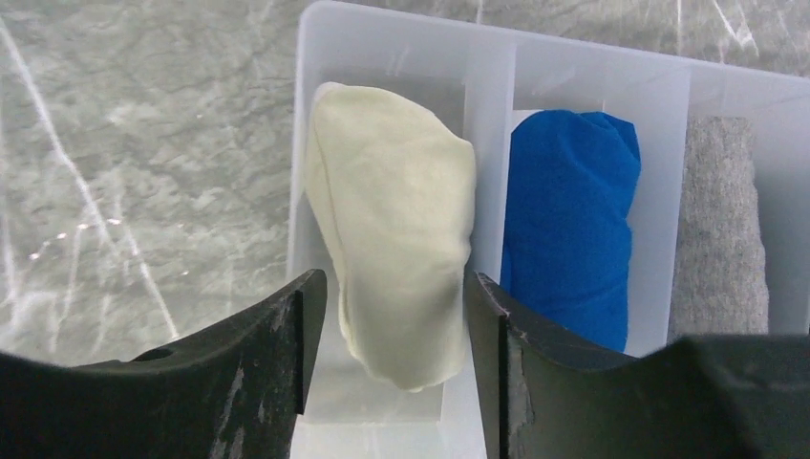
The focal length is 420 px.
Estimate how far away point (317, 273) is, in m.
0.148
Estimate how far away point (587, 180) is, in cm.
15.7
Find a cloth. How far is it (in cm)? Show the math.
Pixel: (575, 160)
Opposite edges: (505, 223), (631, 233)
Apparent size = √((631 − 505)² + (233 − 223)²) = 126 px
Real size ≈ 5.1 cm
Distance = focal length × real size / apparent size = 420 × 5.1 / 126 = 17.0 cm
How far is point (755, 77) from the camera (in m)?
0.173
